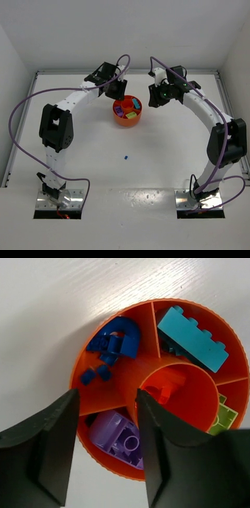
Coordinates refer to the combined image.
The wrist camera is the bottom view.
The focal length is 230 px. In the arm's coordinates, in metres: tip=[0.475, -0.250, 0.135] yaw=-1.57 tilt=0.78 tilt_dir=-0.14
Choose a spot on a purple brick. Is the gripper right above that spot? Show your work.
Purple brick: at (118, 436)
Spot straight below the gripper: (99, 376)
Gap right in the image ≈ 0.012 m
Gap up in the image ≈ -0.043 m
Image right, in the arm's axes = (cos(yaw), sin(yaw)) = (cos(-1.57), sin(-1.57)) = (0.001, -1.000)
Image up, in the arm's axes = (-sin(yaw), cos(yaw)) = (1.000, 0.001)
Move = gap right * image right + gap up * image up = 0.012 * (0.001, -1.000) + (-0.043) * (1.000, 0.001) = (-0.043, -0.012) m
Goal = tip + move = (0.475, -0.250) + (-0.043, -0.012) = (0.432, -0.262) m
Length of the move = sqrt((-0.043)^2 + (-0.012)^2) = 0.045 m
Lined up (within 0.02 m)? 0.045 >= 0.02, so no
